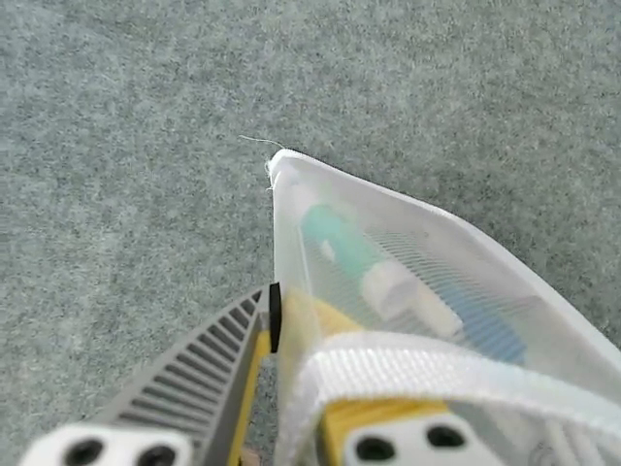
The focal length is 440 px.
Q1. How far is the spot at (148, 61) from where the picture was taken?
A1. 25.6 centimetres.

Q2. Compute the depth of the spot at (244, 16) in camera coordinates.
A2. 26.5 centimetres.

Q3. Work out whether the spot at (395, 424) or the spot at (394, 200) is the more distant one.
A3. The spot at (394, 200).

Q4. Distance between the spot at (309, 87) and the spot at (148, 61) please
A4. 9.5 centimetres.

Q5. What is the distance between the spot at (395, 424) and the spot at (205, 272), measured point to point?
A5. 20.2 centimetres.

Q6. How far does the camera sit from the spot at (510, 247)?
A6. 29.9 centimetres.

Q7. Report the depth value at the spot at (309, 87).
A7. 27.3 centimetres.

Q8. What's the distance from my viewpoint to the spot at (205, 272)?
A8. 26.4 centimetres.

